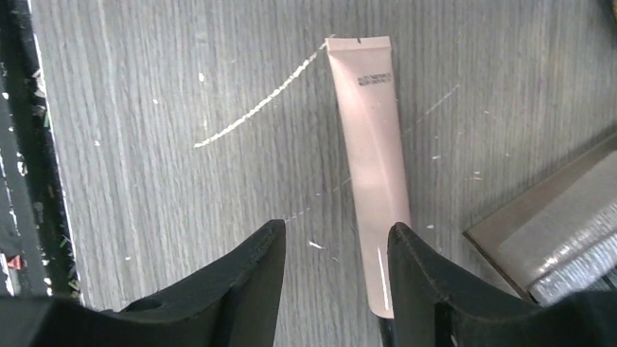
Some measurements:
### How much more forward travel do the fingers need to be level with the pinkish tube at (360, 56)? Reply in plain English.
6.0 cm.

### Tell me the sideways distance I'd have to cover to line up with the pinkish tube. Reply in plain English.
Probably 1.0 cm to the right.

